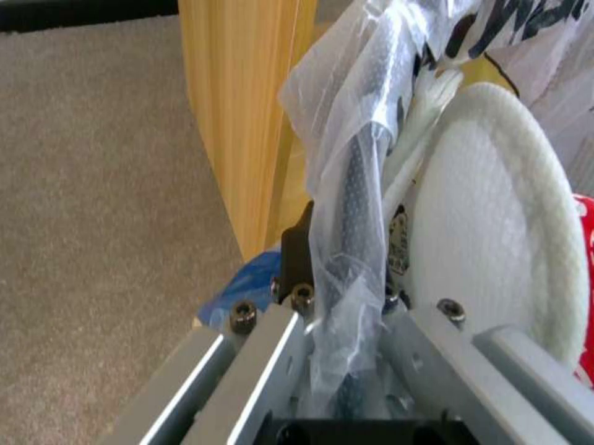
Q: If you measured straight from the point at (52, 301) to the point at (195, 185) with a ruler, what would you get? Answer in a sentence.
A: Taking depth into account, the point at (52, 301) and the point at (195, 185) are 25.6 centimetres apart.
Q: If you measured straight from the point at (143, 366) to the point at (134, 128) with a ruler, what would you get? Answer in a sentence.
A: Taking depth into account, the point at (143, 366) and the point at (134, 128) are 36.7 centimetres apart.
Q: If you measured straight from the point at (14, 162) to the point at (49, 387) with a ruler, what would you get? Answer in a sentence.
A: Taking depth into account, the point at (14, 162) and the point at (49, 387) are 32.7 centimetres apart.
Q: closest to cam between the point at (52, 301) and the point at (134, 128)? Answer in a sentence.
A: Of the point at (52, 301) and the point at (134, 128), the shallower in depth is the point at (52, 301).
Q: Say the depth of the point at (195, 185). Answer in a sentence.
A: The depth of the point at (195, 185) is 57.3 centimetres.
Q: Checking: how far is the point at (143, 366) from my camera right now? Answer in a sentence.
A: The point at (143, 366) appears at a camera distance of 42.1 centimetres.
Q: Who's farther from the camera here, the point at (14, 162) or the point at (213, 21)? Answer in a sentence.
A: Checking the point at (14, 162) against the point at (213, 21), the farther from the camera turns out to be the point at (14, 162).
